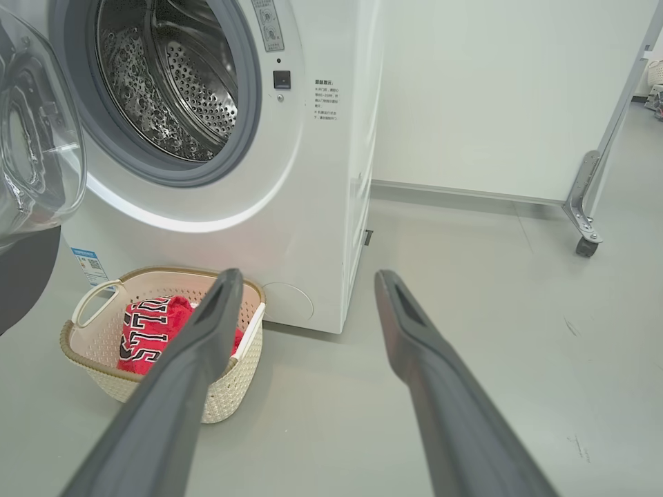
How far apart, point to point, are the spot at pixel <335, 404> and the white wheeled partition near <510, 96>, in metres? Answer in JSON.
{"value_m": 0.894}
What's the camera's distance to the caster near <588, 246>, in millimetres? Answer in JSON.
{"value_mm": 916}
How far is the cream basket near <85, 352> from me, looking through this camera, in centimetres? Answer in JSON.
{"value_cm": 47.3}
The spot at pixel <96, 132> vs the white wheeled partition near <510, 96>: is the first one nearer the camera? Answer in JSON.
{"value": true}
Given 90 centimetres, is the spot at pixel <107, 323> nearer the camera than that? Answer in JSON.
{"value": true}
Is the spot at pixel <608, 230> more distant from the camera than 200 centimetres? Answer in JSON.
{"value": false}
